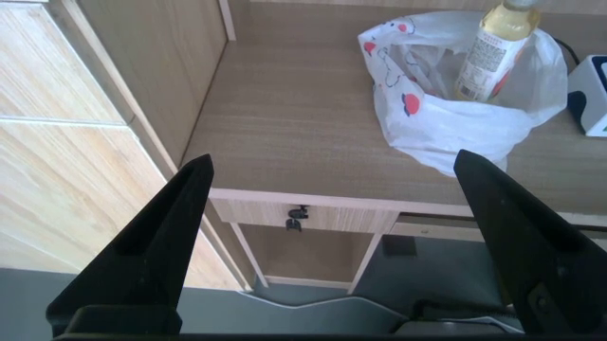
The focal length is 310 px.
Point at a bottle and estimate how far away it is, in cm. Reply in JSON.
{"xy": [510, 22], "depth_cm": 38.2}
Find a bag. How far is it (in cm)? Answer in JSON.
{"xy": [415, 46], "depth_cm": 51.9}
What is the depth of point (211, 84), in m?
0.510
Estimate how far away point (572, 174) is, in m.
0.430
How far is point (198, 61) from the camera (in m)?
0.461
